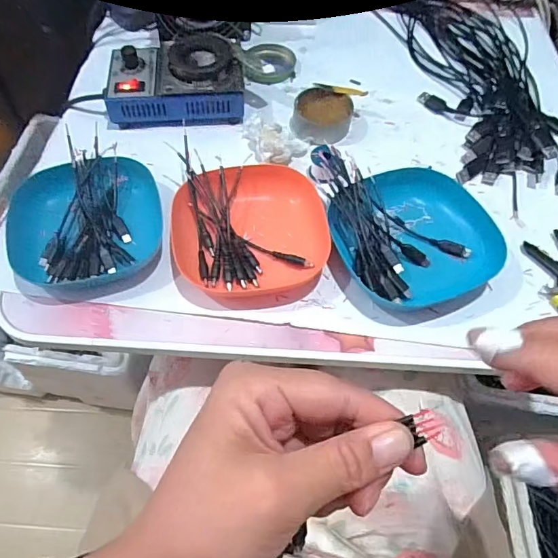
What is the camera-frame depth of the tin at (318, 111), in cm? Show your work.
Edge pixels: (292, 115), (354, 115)
True size across the line of sight ≈ 6.8 cm
Apparent size = 354 − 292 = 62 px
Focal length ≈ 470 px
Distance = focal length × true size / apparent size = 470 × 6.8 / 62 = 51.5 cm
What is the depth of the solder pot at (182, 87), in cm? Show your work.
Edge pixels: (103, 90), (244, 84)
True size across the line of sight ≈ 15.9 cm
Apparent size = √((244 − 103)² + (90 − 84)²) = 141 px
Distance = focal length × true size / apparent size = 470 × 15.9 / 141 = 53.0 cm
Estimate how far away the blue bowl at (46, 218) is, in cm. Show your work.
Edge pixels: (5, 222), (163, 222)
True size across the line of sight ≈ 14.8 cm
Apparent size = 163 − 5 = 158 px
Distance = focal length × true size / apparent size = 470 × 14.8 / 158 = 44.0 cm
